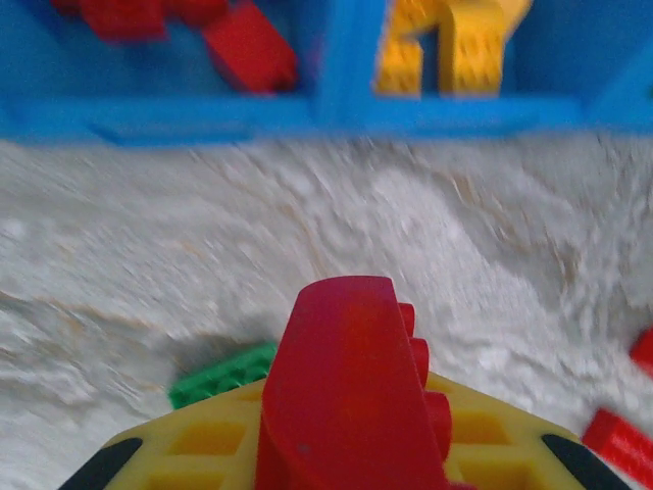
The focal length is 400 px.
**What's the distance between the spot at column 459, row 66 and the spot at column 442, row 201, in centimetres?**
8.3 centimetres

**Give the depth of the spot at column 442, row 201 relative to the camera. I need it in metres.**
0.269 metres

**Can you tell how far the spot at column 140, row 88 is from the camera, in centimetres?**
22.7 centimetres

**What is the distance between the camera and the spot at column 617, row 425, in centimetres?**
28.2 centimetres

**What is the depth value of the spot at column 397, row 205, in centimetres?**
26.2 centimetres

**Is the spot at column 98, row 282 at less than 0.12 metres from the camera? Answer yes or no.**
no

